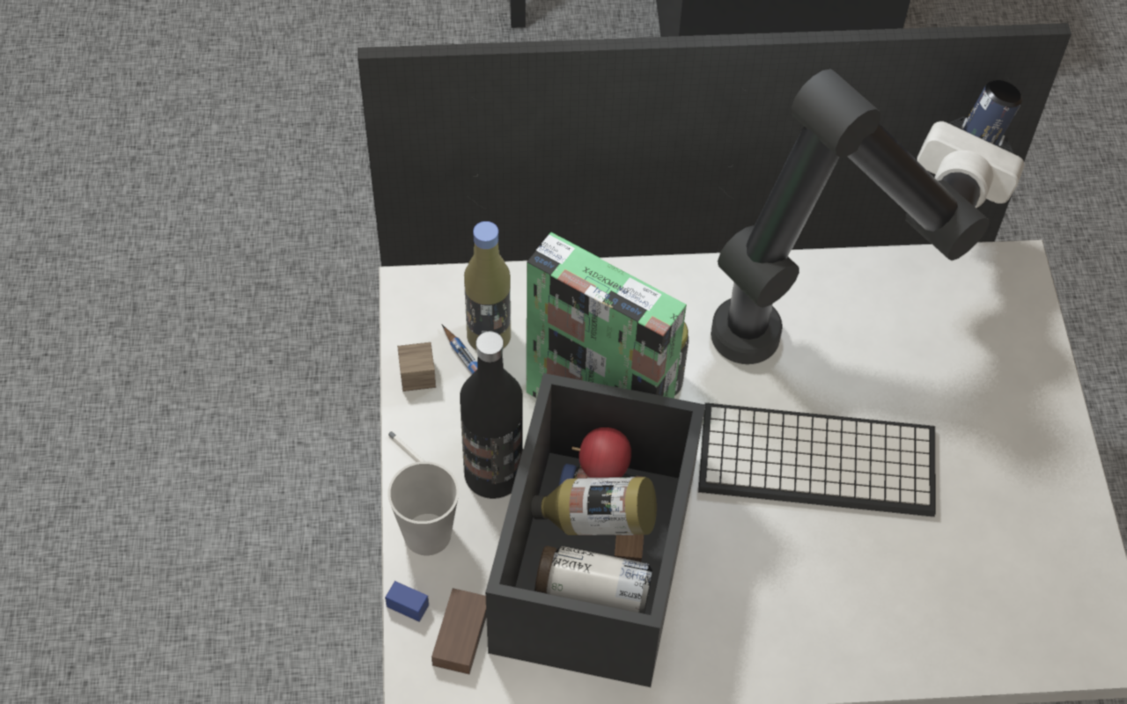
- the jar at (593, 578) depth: 7 ft
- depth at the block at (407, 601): 7 ft
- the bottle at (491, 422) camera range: 7 ft
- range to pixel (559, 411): 7 ft
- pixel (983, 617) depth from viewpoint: 7 ft
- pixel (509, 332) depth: 8 ft
